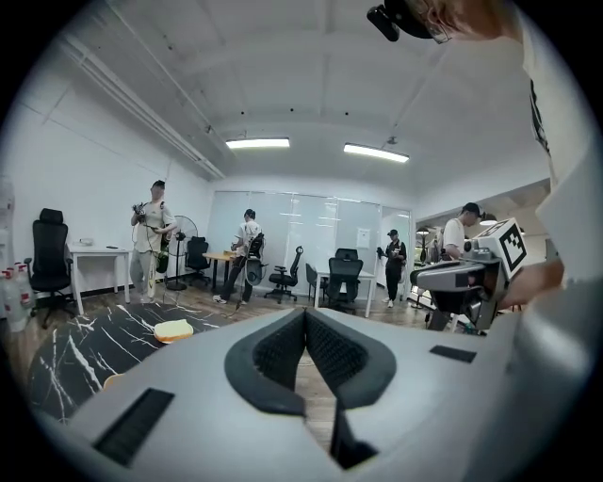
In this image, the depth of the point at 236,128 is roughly 2.38 meters.
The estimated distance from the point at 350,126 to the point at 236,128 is 2.34 meters.
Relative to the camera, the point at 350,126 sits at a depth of 2.22 meters.
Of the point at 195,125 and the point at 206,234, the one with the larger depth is the point at 206,234.
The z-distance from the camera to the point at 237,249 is 2.17 meters.
